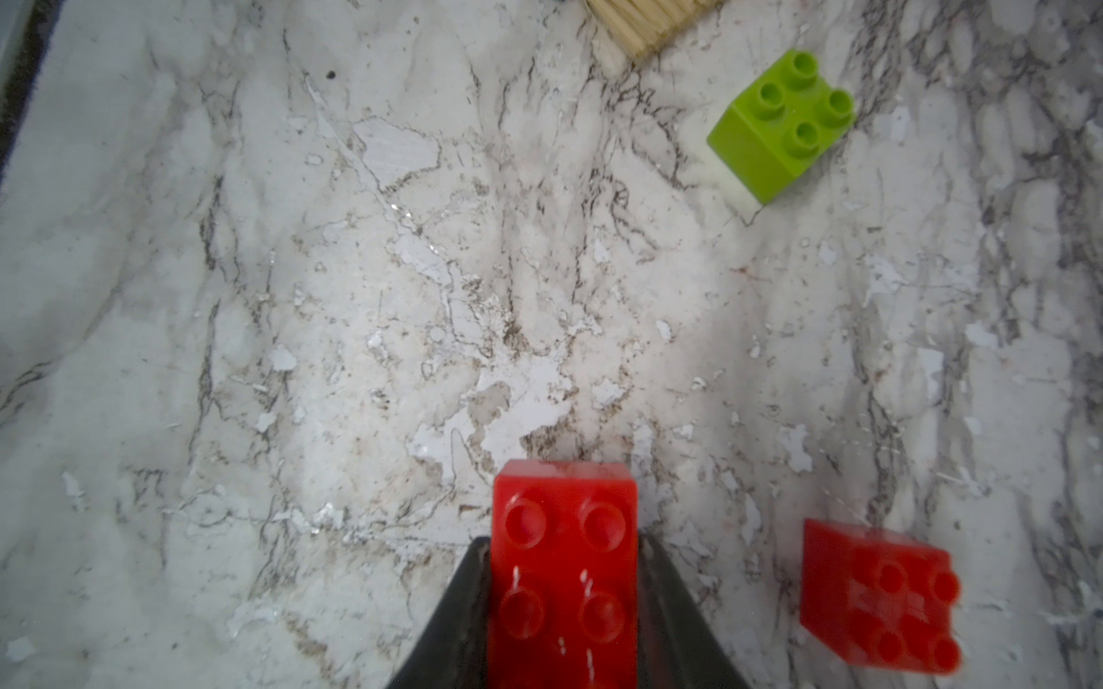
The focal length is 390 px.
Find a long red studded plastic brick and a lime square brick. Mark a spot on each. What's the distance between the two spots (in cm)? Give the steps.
Long red studded plastic brick: pixel (560, 633), depth ≈ 8.1 cm
Lime square brick: pixel (787, 118), depth ≈ 12.6 cm
Difference across the image ≈ 14.6 cm
Depth difference = 12.6 - 8.1 = 4.5 cm
Straight-line distance = √(difference across the image² + depth difference²) = √(14.6² + 4.5²) = 15.3 cm
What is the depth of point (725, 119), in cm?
13.1
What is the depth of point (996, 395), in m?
0.141
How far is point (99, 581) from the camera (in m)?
0.112
